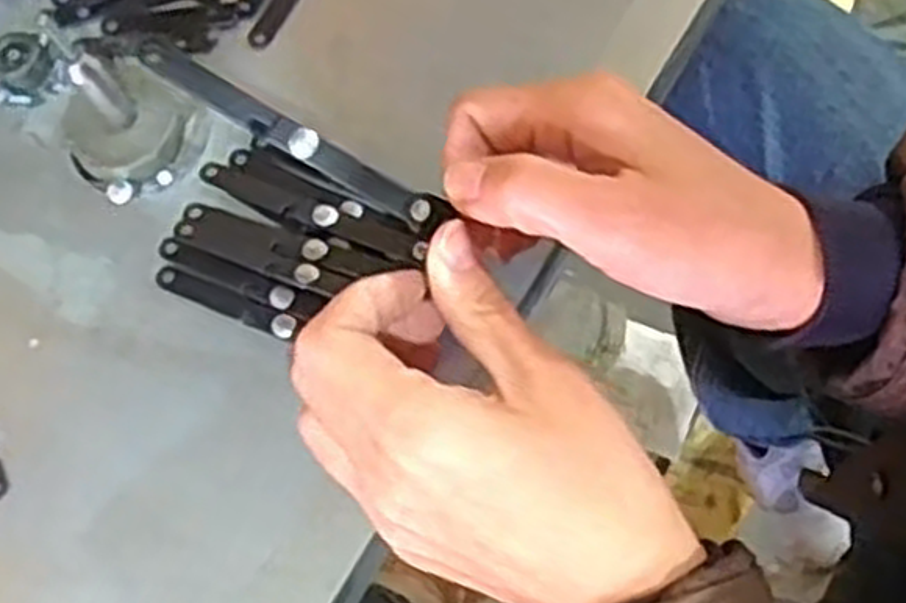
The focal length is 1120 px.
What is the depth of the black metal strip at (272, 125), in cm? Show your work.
Edges: (136, 51), (438, 223)
Physical size ≈ 9.6 cm
Size in pixels = √((438 − 136)² + (223 − 51)²) = 348 px
Distance = focal length × physical size ÷ size in pixels = 1120 × 9.6 ÷ 348 = 30.9 cm
